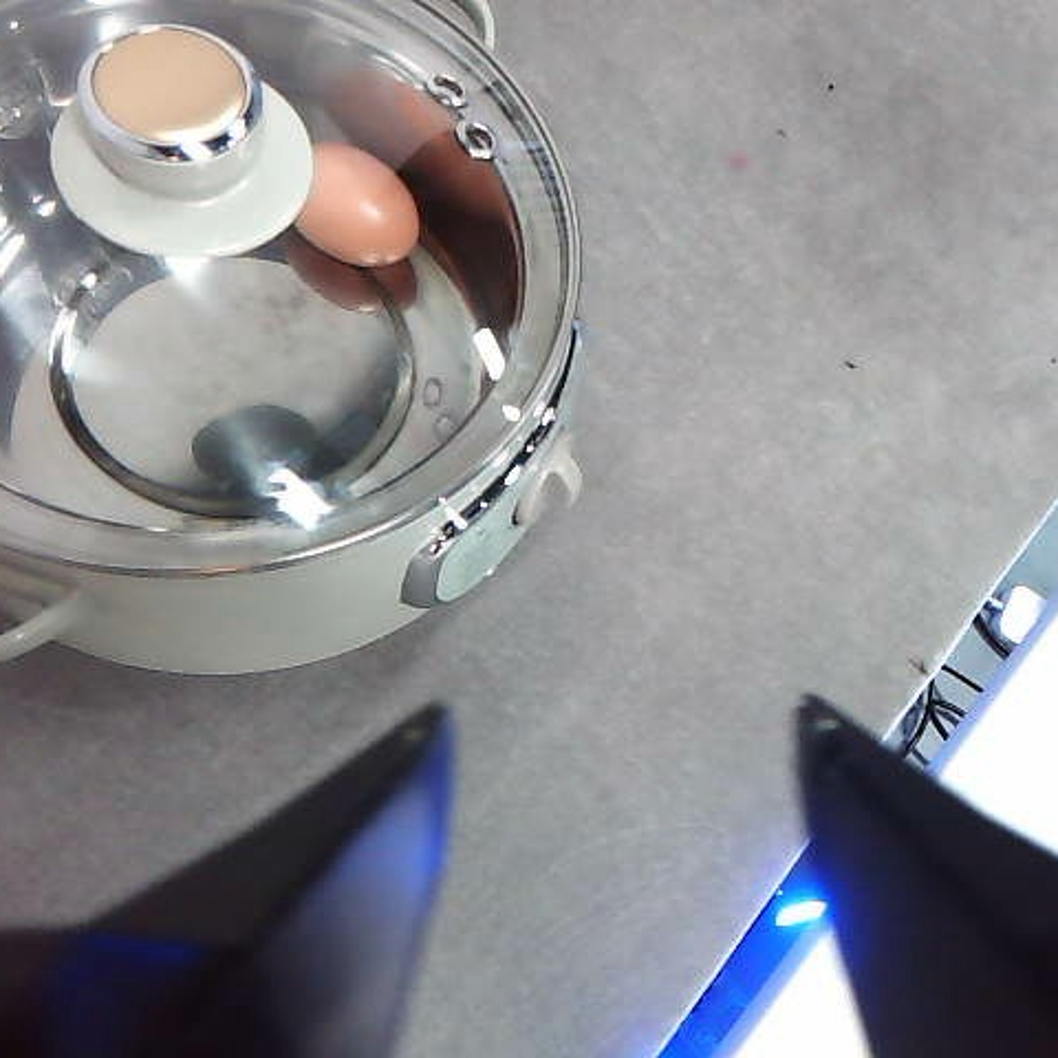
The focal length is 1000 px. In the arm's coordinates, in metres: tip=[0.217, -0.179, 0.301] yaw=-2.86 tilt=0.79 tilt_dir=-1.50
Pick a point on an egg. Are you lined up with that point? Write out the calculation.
Egg: pixel (358, 206)
Where the gripper would land, going straight down: (478, 888)
Gap right in the image ≈ -0.066 m
Gap up in the image ≈ 0.251 m
Image right, in the arm's axes = (cos(yaw), sin(yaw)) = (cos(-2.86), sin(-2.86)) = (-0.961, -0.278)
Image up, in the arm's axes = (-sin(yaw), cos(yaw)) = (0.278, -0.961)
Move = gap right × image right + gap up × image up = -0.066 × (-0.961, -0.278) + 0.251 × (0.278, -0.961) = (0.133, -0.223) m
New position = tip + move = (0.217, -0.179) + (0.133, -0.223) = (0.350, -0.402) m
Length of the move = √(0.133² + (-0.223)²) = 0.260 m
Lined up (within 0.02 m)? 0.260 ≥ 0.02, so no
